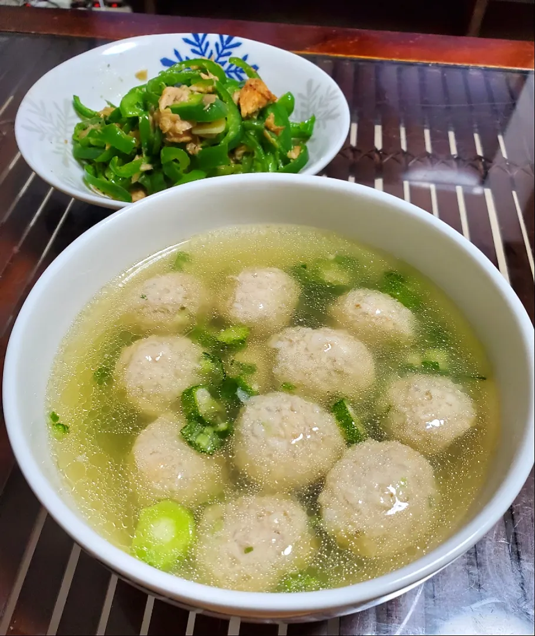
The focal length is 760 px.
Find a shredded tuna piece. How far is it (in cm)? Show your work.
Pixel: (254, 96)
Edge pixels: (241, 116), (263, 83)
Size in pixels = sqrt((263 - 241)**2 + (116 - 83)**2) = 40 px
True size ~ 2.1 cm
Distance from the camera = focal length * true size / size in pixels = 760 * 2.1 / 40 = 39.9 cm
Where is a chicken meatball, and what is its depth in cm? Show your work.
Pixel: (379, 499)
Edge pixels: (336, 539), (421, 455)
Size in pixels = sqrt((421 - 336)**2 + (539 - 455)**2) = 120 px
True size ~ 4.2 cm
Distance from the camera = focal length * true size / size in pixels = 760 * 4.2 / 120 = 26.6 cm
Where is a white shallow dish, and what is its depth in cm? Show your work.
Pixel: (157, 56)
Edge pixels: (17, 112), (332, 81)
Size in pixels = sqrt((332 - 17)**2 + (112 - 81)**2) = 317 px
True size ~ 17.6 cm
Distance from the camera = focal length * true size / size in pixels = 760 * 17.6 / 317 = 42.2 cm
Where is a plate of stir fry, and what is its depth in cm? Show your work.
Pixel: (178, 115)
Edge pixels: (15, 130), (345, 102)
Size in pixels = sqrt((345 - 15)**2 + (130 - 102)**2) = 331 px
True size ~ 17.4 cm
Distance from the camera = focal length * true size / size in pixels = 760 * 17.4 / 331 = 40.0 cm
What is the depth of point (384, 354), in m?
0.302
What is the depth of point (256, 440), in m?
0.276
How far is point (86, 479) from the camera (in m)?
0.269
